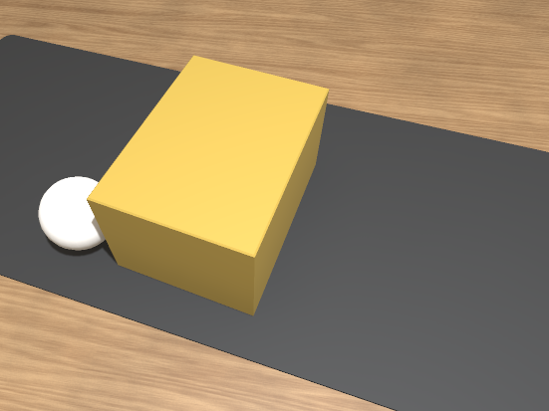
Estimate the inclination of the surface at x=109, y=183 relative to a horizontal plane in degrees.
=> ~0°.
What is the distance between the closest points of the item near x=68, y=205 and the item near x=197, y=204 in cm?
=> ~0.8 centimetres.
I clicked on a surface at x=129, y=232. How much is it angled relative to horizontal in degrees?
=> ~90°.
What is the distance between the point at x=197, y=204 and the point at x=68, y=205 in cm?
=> ~8.0 centimetres.
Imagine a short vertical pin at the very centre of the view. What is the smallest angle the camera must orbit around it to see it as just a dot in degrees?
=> ~36°.
